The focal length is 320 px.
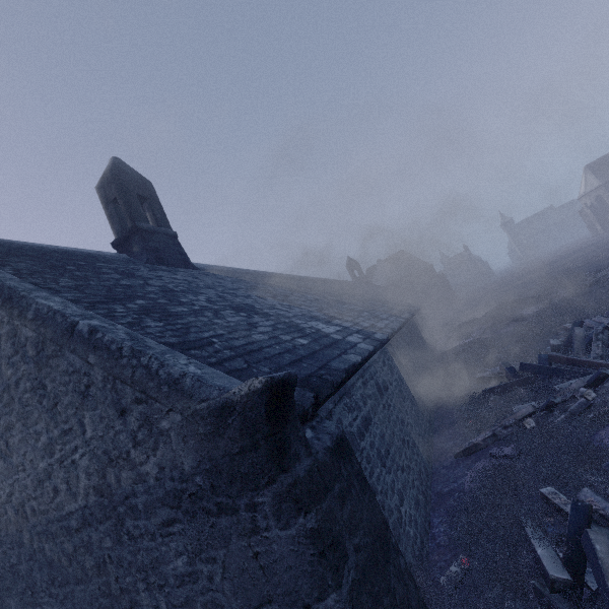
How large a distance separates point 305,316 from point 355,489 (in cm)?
555

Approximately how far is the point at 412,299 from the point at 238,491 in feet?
105

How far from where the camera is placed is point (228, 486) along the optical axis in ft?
8.25

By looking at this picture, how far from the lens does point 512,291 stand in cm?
3448

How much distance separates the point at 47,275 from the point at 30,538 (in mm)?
3978

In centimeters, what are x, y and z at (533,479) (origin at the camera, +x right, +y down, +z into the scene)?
(318, 245, 454)

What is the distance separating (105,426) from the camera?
3.13 meters

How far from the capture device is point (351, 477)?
3062 millimetres

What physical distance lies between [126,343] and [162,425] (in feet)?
2.88

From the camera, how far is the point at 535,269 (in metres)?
50.4

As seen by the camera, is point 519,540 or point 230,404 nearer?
point 230,404

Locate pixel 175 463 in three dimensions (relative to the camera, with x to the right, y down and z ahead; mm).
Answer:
(-1104, 1356, 2749)

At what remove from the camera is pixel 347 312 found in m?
11.2

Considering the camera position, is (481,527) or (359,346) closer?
(481,527)

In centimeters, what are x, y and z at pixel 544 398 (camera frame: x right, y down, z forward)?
(499, 196, 679)

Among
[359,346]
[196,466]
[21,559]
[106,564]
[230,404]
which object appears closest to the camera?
[230,404]

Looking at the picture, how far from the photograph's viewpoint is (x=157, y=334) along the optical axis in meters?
4.27

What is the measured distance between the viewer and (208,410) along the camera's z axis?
2.51 metres

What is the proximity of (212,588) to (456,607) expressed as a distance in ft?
8.70

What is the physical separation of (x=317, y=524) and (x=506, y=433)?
5.52 metres

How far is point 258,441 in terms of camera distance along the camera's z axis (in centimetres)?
238

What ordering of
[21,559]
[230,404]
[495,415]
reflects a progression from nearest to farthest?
[230,404] → [21,559] → [495,415]

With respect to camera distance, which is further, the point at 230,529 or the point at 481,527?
the point at 481,527
